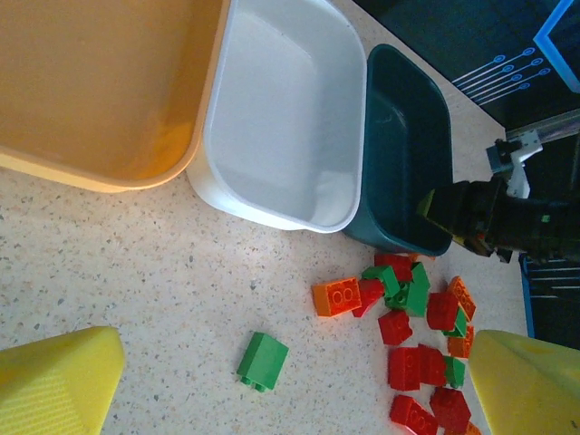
Q: Horizontally in the image, which side of the gripper is the green brick seen at (x=260, y=366) on?
A: left
Q: Is the claw left of the orange brick seen at (x=337, y=298)?
A: Yes.
Q: To get the orange brick seen at (x=337, y=298) to the green brick seen at (x=260, y=366), which way does it have to go in the frame: down or up?
A: down
